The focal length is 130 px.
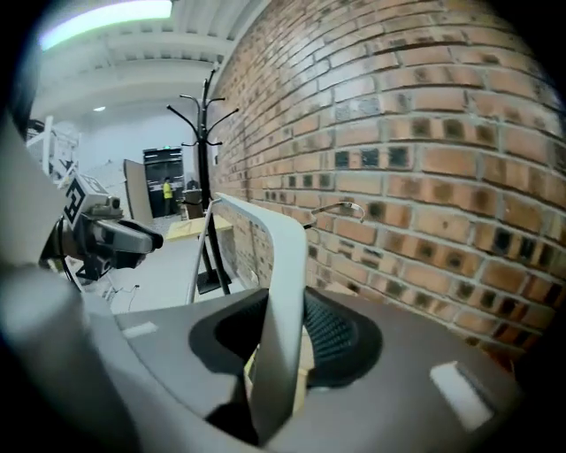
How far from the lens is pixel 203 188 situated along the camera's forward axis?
2.045 feet

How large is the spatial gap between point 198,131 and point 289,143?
0.504 metres

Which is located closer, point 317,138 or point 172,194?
point 317,138

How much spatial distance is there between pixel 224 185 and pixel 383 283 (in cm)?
139.1

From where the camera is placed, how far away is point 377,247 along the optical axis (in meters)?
0.284

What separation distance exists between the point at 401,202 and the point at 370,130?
170 mm

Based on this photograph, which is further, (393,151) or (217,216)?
(217,216)

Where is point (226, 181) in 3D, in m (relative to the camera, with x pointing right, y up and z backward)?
(-0.544, 0.383, -1.139)

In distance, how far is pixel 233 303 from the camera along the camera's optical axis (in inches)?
3.00

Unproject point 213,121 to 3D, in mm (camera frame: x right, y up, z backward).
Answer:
(-886, 1242, -1283)

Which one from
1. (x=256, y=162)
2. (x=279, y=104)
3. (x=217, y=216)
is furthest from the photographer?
(x=217, y=216)

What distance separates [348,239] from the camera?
0.346 m

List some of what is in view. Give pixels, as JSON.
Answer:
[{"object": "wire hook", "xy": [353, 205]}]

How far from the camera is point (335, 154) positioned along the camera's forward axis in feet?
1.049

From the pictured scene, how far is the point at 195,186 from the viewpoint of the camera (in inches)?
139.67

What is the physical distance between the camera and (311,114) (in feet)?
1.107

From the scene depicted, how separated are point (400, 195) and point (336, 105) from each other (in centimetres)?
27.7

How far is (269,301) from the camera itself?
99 mm
